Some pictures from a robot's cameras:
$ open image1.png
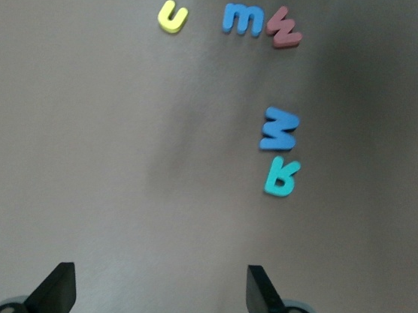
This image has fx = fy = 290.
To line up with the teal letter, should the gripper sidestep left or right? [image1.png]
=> right
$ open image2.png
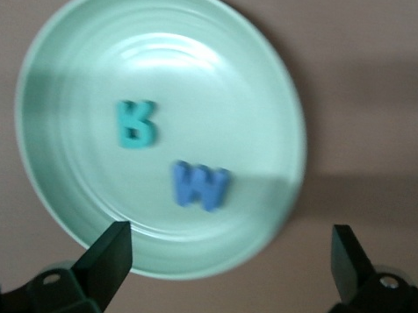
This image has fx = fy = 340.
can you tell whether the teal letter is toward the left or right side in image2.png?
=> left
